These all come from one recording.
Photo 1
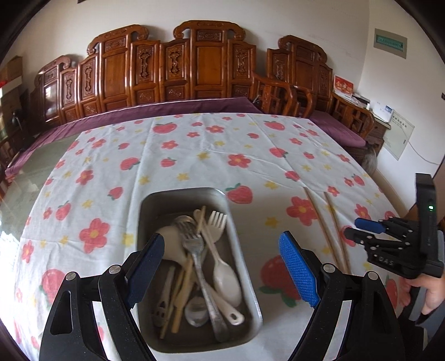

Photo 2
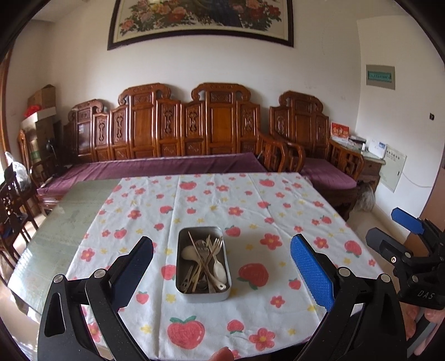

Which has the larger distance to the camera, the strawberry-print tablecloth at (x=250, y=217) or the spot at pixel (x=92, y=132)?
The spot at pixel (x=92, y=132) is deeper.
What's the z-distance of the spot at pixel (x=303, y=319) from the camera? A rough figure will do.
The spot at pixel (x=303, y=319) sits about 28 cm away.
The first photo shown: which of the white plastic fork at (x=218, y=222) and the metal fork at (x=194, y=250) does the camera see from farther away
The white plastic fork is more distant.
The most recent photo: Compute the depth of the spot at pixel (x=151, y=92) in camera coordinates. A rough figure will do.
Roughly 124 cm.
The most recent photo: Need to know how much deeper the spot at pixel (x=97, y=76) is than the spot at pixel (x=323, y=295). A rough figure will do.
It's 101 cm farther away.
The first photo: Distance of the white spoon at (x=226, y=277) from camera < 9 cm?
No.
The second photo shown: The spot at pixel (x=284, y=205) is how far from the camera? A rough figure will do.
67 cm from the camera.
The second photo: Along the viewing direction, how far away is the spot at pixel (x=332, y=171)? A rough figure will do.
The spot at pixel (x=332, y=171) sits about 126 cm away.
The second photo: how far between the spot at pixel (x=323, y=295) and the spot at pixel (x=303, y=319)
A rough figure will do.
~36 cm
